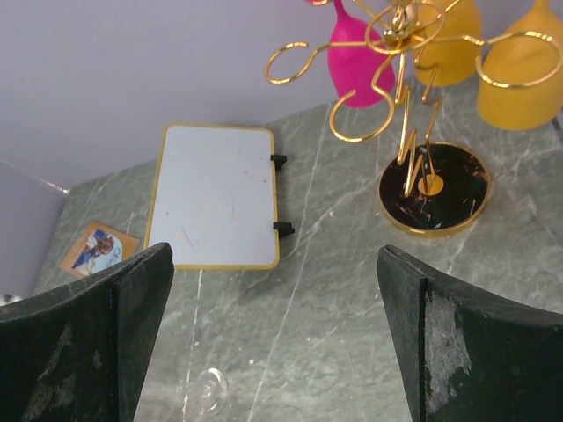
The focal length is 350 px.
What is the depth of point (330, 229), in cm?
57.3
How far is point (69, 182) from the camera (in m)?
0.97
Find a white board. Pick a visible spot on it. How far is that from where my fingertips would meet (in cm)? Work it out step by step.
Where the fingertips would meet: pixel (280, 247), depth ≈ 14.9 cm
White board: pixel (214, 208), depth ≈ 58.7 cm
Ahead = object depth − fingertip depth = 58.7 − 14.9 = 43.8 cm
Right of the fingertips ≈ -12.2 cm
Down from the fingertips ≈ -1.6 cm
Total distance = √(ahead² + right² + down²) = √(43.8² + (-12.2)² + (-1.6)²) = 45.5 cm
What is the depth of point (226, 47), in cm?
59.8
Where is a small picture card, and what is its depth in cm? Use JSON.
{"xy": [102, 246], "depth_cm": 79.1}
